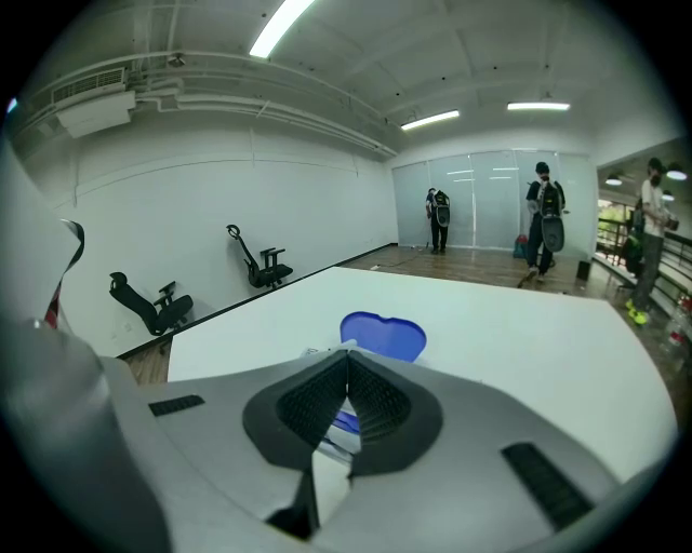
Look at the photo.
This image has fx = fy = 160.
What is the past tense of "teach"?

It's "taught".

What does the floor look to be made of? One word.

Wood

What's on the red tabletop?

The tabletop is white; a blue object is on it.

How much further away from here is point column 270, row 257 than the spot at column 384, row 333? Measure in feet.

7.1

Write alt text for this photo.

A fisheye view past a grey gripper shows a blue object on a white table, with office chairs and people standing in the room beyond.

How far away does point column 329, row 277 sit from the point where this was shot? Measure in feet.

1.9

